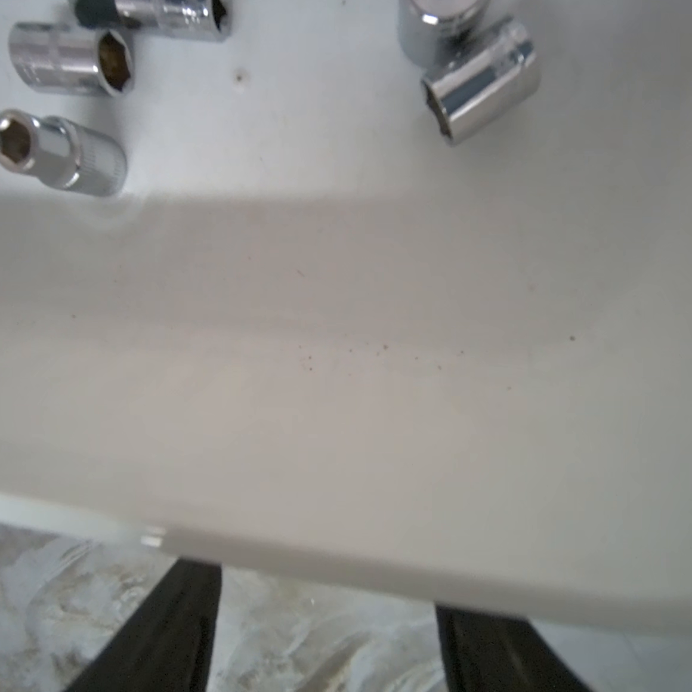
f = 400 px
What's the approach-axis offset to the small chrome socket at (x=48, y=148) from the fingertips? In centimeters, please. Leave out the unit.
4.0
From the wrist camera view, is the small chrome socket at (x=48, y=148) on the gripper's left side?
yes
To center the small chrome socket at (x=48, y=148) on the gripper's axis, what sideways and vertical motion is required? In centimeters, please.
left: 6.7, then up: 8.2
